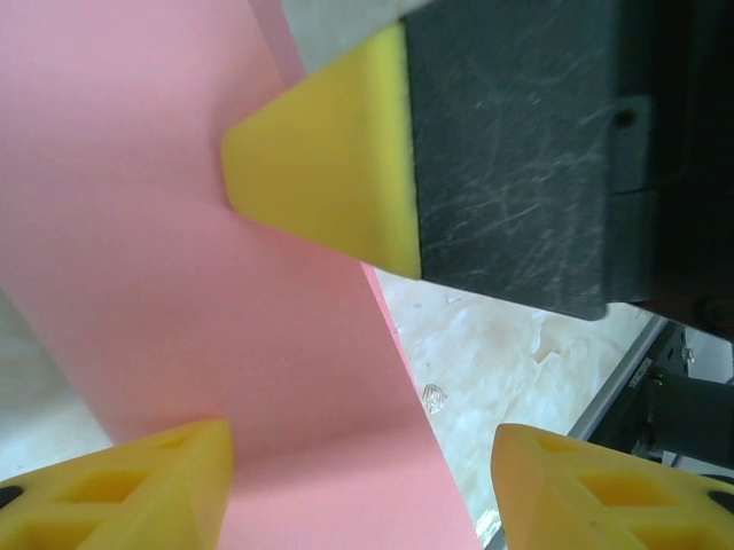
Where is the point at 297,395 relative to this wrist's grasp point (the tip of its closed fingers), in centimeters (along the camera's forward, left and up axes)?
(0.4, 1.4, 0.9)

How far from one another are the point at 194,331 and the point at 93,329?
0.066 ft

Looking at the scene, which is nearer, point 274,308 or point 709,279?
point 709,279

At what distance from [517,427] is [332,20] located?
15.1 cm

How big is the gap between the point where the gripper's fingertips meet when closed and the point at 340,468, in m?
0.02

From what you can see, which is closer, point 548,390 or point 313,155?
point 313,155

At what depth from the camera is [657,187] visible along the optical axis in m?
0.07

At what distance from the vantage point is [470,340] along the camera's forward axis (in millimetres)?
226

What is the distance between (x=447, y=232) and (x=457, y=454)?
190mm

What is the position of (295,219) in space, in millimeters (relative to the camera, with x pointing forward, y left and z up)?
(72, 10, 9)

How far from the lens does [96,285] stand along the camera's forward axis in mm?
86

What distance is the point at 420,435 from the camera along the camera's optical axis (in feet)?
0.35

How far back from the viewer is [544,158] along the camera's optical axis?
0.06m

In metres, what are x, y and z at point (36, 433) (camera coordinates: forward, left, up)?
(0.113, 0.082, -0.039)

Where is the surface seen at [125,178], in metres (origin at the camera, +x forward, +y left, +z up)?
(0.082, 0.043, 0.018)

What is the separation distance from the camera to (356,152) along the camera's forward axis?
6.0 centimetres

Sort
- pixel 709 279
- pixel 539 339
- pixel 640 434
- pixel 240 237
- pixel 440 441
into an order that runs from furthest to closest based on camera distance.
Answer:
pixel 640 434, pixel 539 339, pixel 440 441, pixel 240 237, pixel 709 279

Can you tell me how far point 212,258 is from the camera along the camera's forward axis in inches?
3.45

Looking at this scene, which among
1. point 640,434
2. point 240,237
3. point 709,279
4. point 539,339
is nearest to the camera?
point 709,279

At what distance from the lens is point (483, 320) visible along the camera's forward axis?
0.23 m

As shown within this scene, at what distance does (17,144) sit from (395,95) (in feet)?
0.22

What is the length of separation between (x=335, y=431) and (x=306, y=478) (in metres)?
0.01

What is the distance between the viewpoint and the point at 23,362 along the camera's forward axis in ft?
0.36

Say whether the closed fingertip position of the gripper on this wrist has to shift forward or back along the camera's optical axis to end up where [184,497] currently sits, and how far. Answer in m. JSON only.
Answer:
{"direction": "back", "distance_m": 0.024}

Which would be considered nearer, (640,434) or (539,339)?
(539,339)

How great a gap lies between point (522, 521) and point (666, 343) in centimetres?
37.3

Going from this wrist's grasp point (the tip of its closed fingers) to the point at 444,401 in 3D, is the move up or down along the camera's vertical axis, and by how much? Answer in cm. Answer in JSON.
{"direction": "down", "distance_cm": 2.4}
